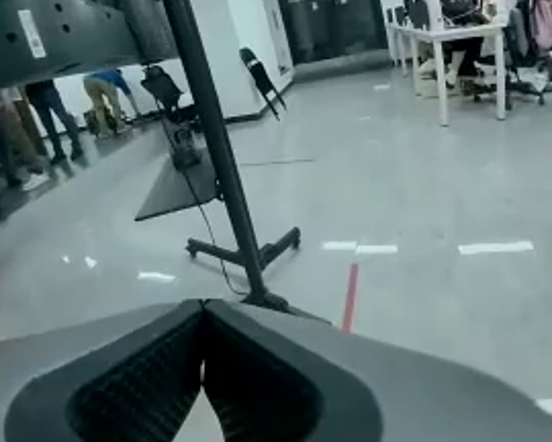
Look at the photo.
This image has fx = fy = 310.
How far is the spot @ [25, 39] to the spot at [299, 164] (meters)?
2.26 m
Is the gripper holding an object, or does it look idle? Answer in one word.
Idle
Guess how far the spot at [418, 9] is from the lens. (in meters)
2.30 m
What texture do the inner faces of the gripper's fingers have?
Ridged or textured
checking depth order, the spot @ [25, 39] or the spot at [254, 103] nearer the camera?
the spot @ [25, 39]
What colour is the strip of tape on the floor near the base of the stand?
Red
